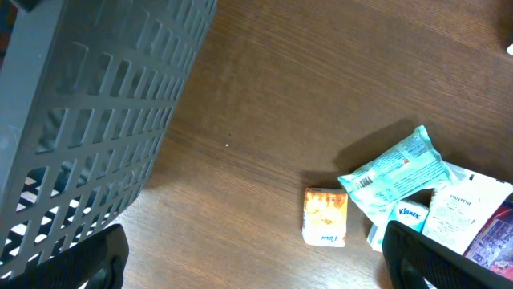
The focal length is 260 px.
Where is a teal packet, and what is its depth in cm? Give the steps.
Position in the image: (409, 169)
Edge pixels: (356, 205), (438, 153)
Size in the image = sqrt((438 - 356)**2 + (205 - 153)**2) = 97 px
Real size ~ 11.6 cm
Distance = focal length * real size / size in the image = 260 * 11.6 / 97 = 31.1 cm
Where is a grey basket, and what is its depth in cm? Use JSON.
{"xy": [102, 53], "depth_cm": 15.9}
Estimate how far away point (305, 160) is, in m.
0.367
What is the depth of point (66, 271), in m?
0.068
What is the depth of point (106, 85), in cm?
17.7
